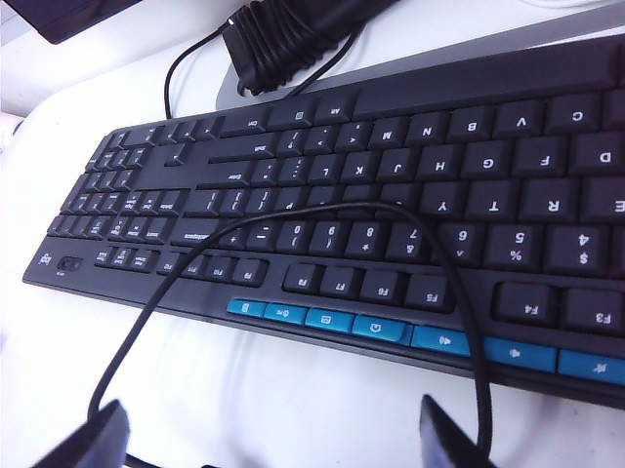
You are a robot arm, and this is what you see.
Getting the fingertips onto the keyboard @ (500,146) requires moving 7.9cm to the right, 1.9cm up and 10.7cm forward.
